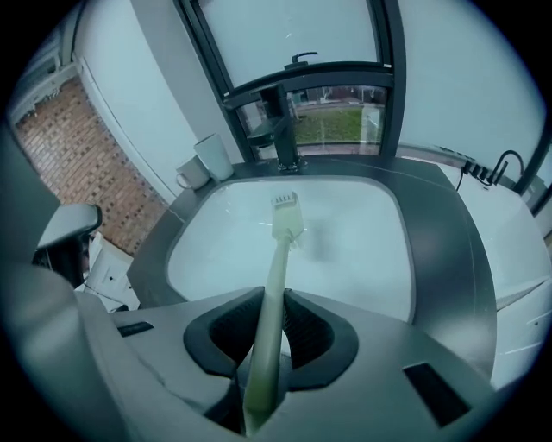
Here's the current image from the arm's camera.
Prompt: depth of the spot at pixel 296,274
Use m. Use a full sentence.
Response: From the lens, the spot at pixel 296,274 is about 0.205 m away.

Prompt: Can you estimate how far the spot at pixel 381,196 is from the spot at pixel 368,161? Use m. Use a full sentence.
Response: As the crow flies, the spot at pixel 368,161 to the spot at pixel 381,196 is 0.156 m.

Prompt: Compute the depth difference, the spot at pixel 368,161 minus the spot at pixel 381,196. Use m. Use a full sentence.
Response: With the spot at pixel 381,196 set to zero depth, the spot at pixel 368,161 sits at 0.075 m.

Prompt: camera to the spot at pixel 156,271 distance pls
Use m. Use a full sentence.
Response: The spot at pixel 156,271 lies at roughly 0.322 m from the camera.

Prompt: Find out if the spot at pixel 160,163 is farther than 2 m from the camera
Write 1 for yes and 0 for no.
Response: 0

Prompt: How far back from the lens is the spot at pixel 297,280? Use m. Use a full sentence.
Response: The spot at pixel 297,280 is at a depth of 0.197 m.

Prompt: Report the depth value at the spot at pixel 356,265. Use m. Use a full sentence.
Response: The z-distance from the camera to the spot at pixel 356,265 is 0.222 m.

